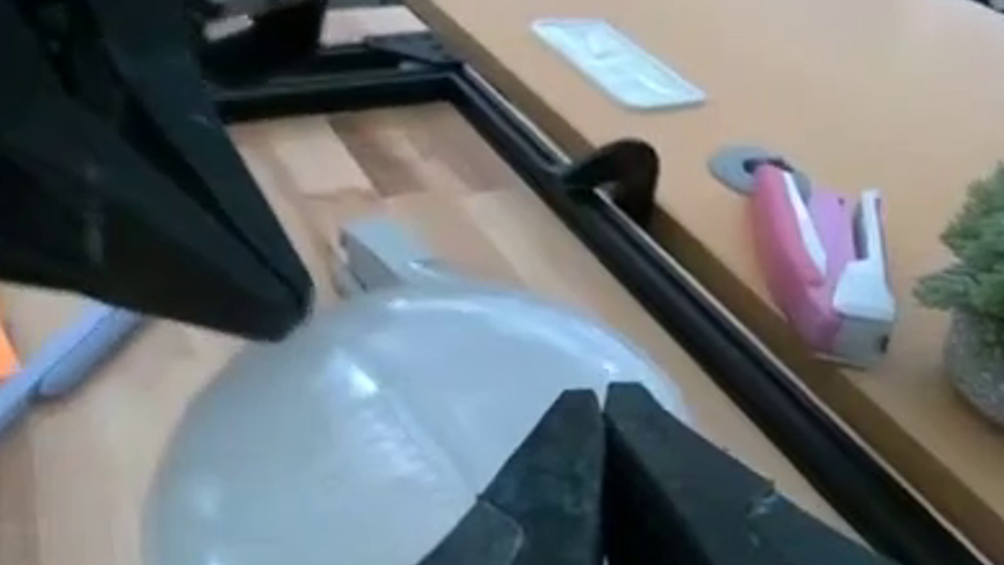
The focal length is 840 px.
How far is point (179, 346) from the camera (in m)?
0.387
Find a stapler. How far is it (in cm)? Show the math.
Position in the image: (816, 230)
Edge pixels: (766, 269), (883, 253)
Size in the image = sqrt((883 - 766)^2 + (269 - 253)^2) = 118 px
True size: about 6.5 cm
Distance from the camera = focal length * true size / size in the image = 840 * 6.5 / 118 = 46.3 cm
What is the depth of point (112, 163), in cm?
13.9
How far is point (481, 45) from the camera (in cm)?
72.3
